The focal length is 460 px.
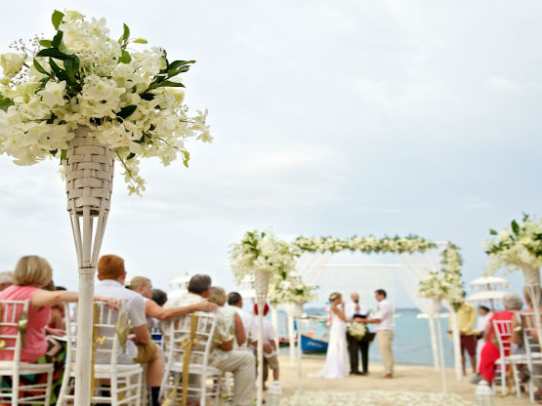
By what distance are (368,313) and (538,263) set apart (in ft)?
21.0

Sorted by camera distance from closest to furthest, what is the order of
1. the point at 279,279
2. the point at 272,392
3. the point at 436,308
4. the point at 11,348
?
the point at 11,348 < the point at 279,279 < the point at 272,392 < the point at 436,308

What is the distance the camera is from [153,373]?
4.55m

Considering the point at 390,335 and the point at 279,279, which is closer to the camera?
the point at 279,279

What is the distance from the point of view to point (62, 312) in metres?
5.16

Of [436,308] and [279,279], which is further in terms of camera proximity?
[436,308]

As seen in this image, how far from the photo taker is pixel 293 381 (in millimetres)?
8784

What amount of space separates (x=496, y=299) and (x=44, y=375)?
33.3 ft

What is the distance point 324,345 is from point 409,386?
9079 millimetres

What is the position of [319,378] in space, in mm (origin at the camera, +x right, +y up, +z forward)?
(981, -3548, 9428)

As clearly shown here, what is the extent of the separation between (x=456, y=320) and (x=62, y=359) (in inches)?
289

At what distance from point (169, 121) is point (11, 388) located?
12.0ft

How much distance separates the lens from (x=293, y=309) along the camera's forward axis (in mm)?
11634

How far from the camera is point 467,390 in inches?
300

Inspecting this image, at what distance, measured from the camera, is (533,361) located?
19.7 feet

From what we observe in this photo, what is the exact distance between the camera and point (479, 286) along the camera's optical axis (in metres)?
12.4

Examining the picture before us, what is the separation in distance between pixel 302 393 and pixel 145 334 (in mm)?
3711

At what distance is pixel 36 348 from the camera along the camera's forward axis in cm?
412

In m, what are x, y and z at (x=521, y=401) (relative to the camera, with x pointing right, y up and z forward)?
(3.27, -2.60, 6.17)

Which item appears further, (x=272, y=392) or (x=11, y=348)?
(x=272, y=392)

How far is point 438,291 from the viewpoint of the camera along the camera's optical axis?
8.27 metres

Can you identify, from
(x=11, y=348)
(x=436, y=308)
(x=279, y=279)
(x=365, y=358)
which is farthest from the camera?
(x=365, y=358)

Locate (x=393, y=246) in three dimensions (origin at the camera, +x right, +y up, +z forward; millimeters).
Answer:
(3077, -1100, 11843)
